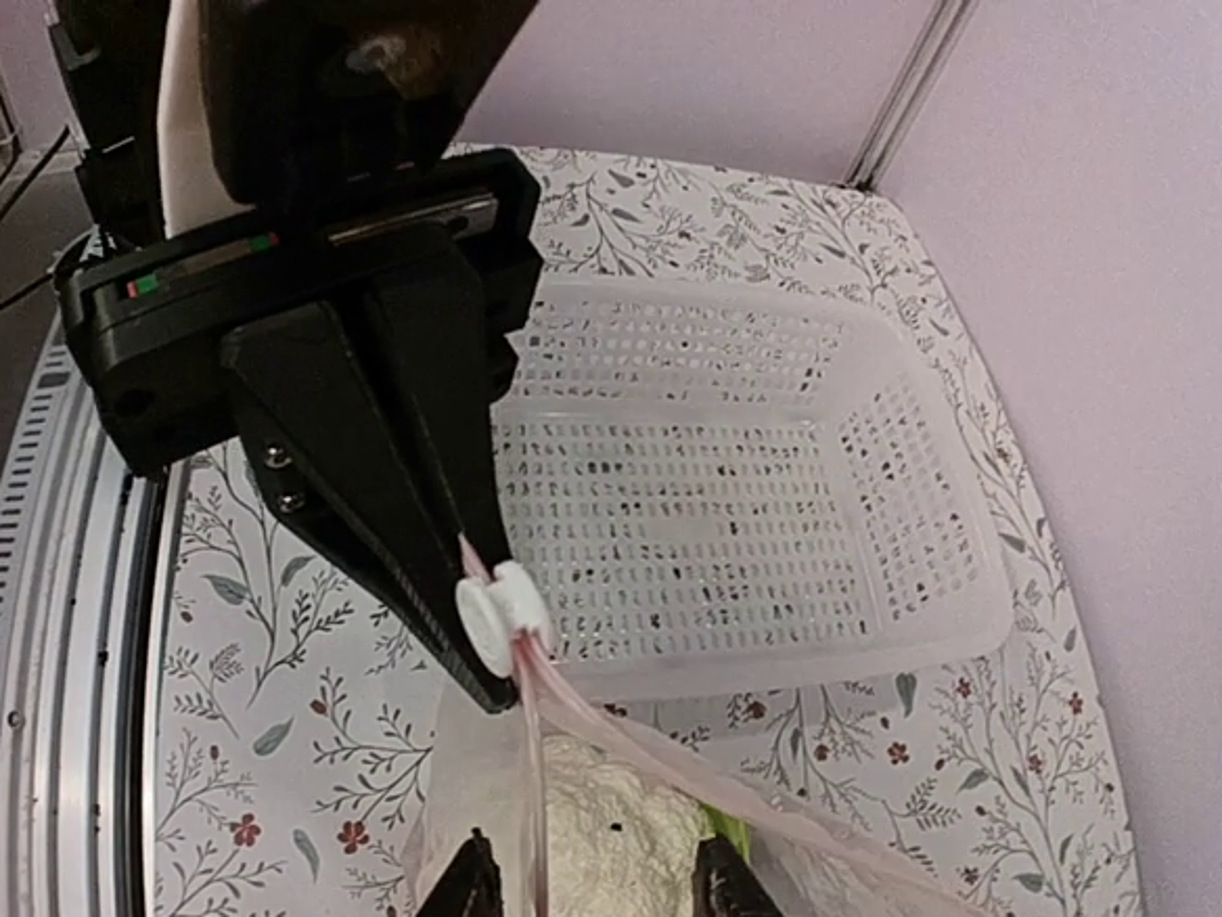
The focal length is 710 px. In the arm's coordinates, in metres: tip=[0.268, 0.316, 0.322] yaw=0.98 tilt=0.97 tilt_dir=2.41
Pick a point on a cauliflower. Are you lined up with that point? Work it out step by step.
Cauliflower: at (626, 836)
Where the gripper would land if lowered vertically: (482, 867)
Gap right in the image ≈ 0.037 m
Gap up in the image ≈ 0.011 m
Image right, in the arm's axes = (cos(yaw), sin(yaw)) = (cos(0.98), sin(0.98)) = (0.557, 0.830)
Image up, in the arm's axes = (-sin(yaw), cos(yaw)) = (-0.830, 0.557)
Move = gap right × image right + gap up × image up = 0.037 × (0.557, 0.830) + 0.011 × (-0.830, 0.557) = (0.011, 0.037) m
Target = tip + move = (0.268, 0.316) + (0.011, 0.037) = (0.279, 0.353) m
Distance to move = √(0.011² + 0.037²) = 0.039 m
Lined up (within 0.02 m)? 0.039 ≥ 0.02, so no
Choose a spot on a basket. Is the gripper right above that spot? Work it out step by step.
Basket: at (741, 497)
Where the gripper would land if lowered vertically: (482, 867)
Gap right in the image ≈ 0.177 m
Gap up in the image ≈ 0.250 m
Image right, in the arm's axes = (cos(yaw), sin(yaw)) = (cos(0.98), sin(0.98)) = (0.557, 0.830)
Image up, in the arm's axes = (-sin(yaw), cos(yaw)) = (-0.830, 0.557)
Move = gap right × image right + gap up × image up = 0.177 × (0.557, 0.830) + 0.250 × (-0.830, 0.557) = (-0.109, 0.286) m
Target = tip + move = (0.268, 0.316) + (-0.109, 0.286) = (0.159, 0.602) m
Distance to move = √((-0.109)² + 0.286²) = 0.306 m
Lined up (within 0.02 m)? 0.306 ≥ 0.02, so no
